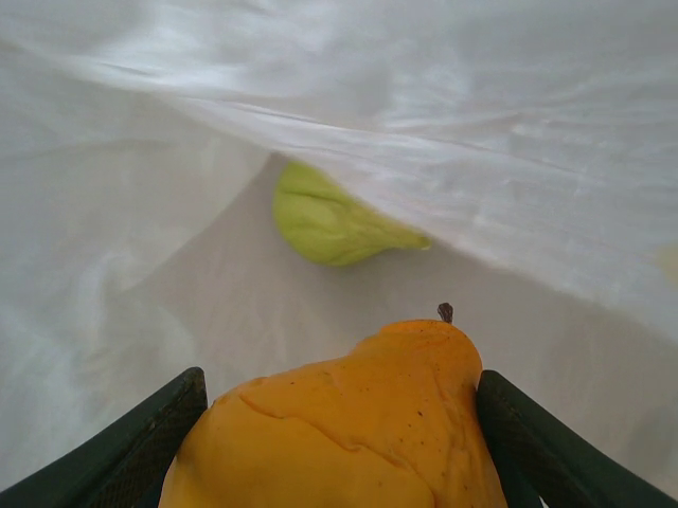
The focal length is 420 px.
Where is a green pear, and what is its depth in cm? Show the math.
Position in the image: (334, 224)
Endpoints: (323, 263), (361, 201)
Size in the image = √((361 − 323)² + (263 − 201)²) = 73 px
True size ≈ 3.7 cm
Depth = focal length × true size ÷ size in the image = 420 × 3.7 ÷ 73 = 21.3 cm
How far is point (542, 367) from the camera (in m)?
0.185
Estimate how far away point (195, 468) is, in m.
0.076
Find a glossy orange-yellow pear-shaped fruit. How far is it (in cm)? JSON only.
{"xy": [339, 450], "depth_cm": 7.0}
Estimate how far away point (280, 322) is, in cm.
26.4
